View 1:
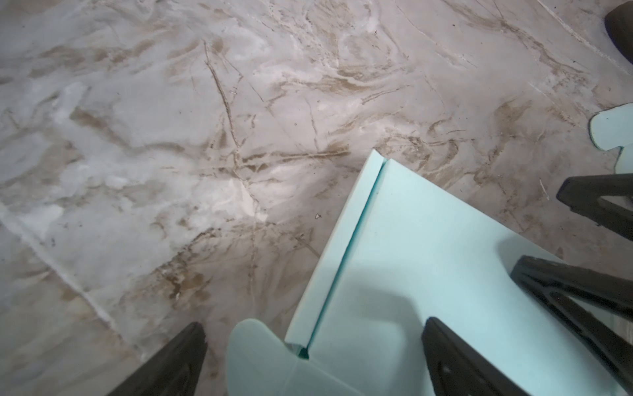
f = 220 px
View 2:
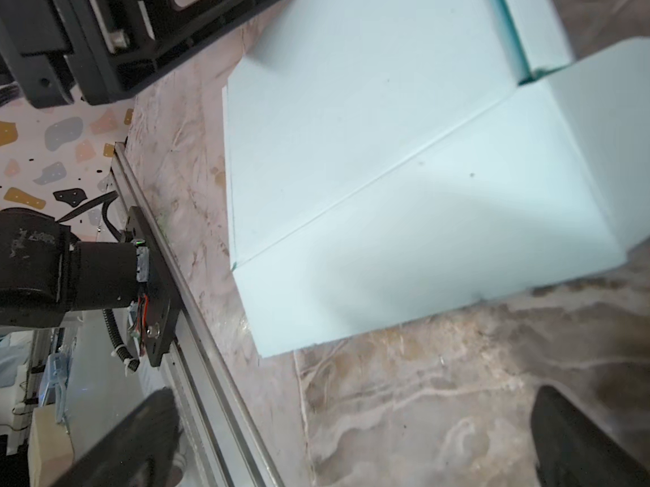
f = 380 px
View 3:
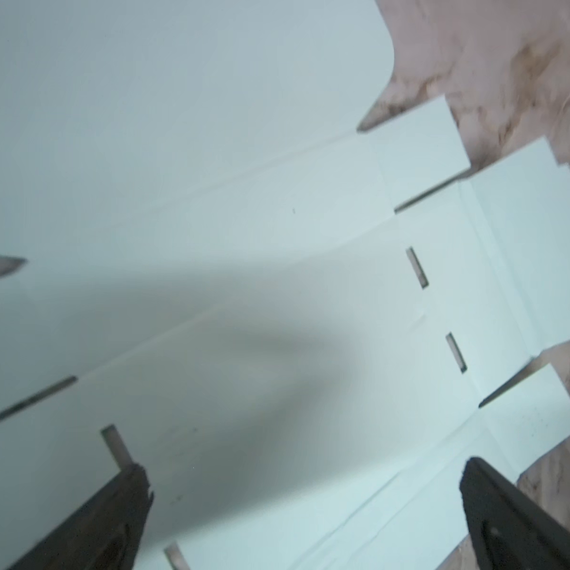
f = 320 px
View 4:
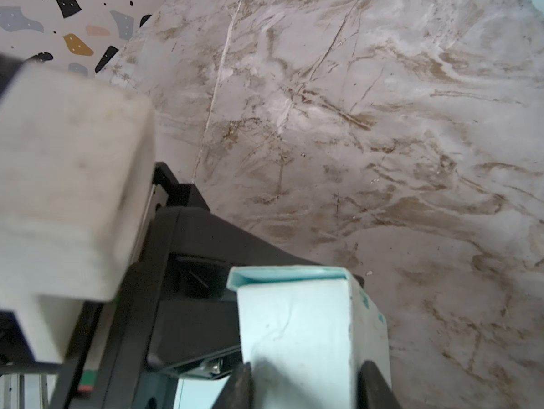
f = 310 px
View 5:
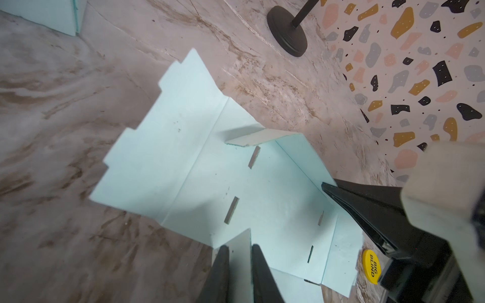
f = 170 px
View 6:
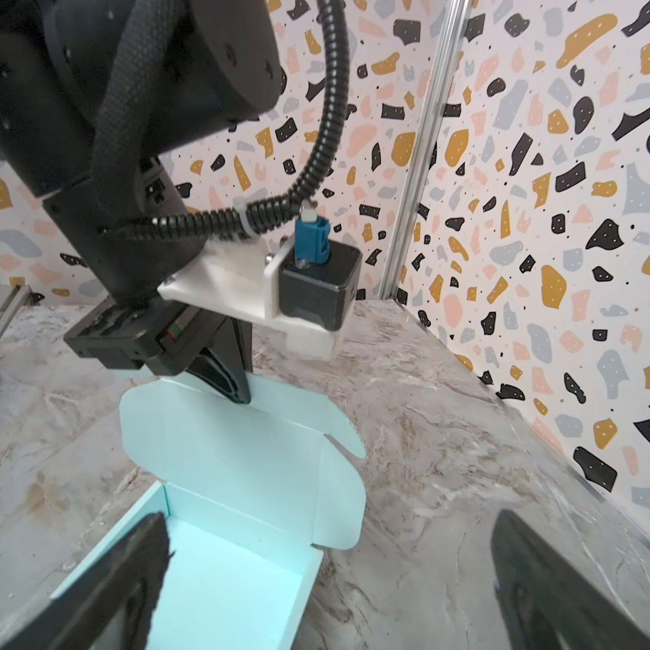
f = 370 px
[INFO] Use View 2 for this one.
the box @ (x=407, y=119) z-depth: 109 millimeters
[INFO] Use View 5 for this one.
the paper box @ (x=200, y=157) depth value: 131 millimeters
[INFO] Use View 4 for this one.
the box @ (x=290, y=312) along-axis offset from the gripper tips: 7 millimeters
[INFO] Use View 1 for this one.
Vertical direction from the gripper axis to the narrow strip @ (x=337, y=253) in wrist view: up
